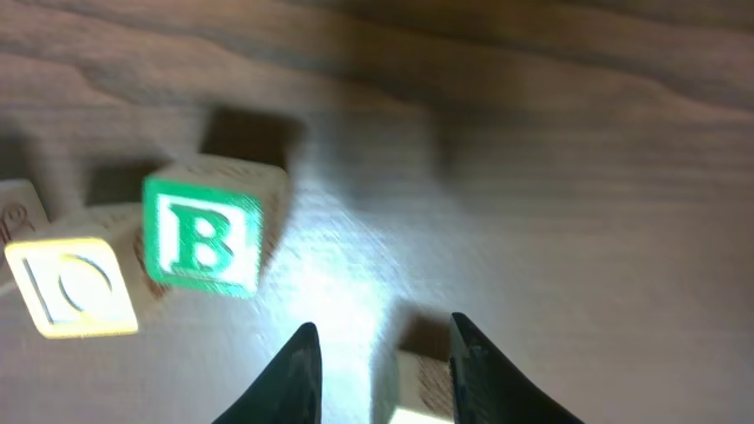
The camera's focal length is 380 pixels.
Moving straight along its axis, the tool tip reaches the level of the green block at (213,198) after 0.015 metres.
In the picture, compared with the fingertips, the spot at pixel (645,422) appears lower.
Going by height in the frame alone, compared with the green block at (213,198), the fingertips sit lower.
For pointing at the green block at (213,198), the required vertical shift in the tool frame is up.
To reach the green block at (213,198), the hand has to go left.
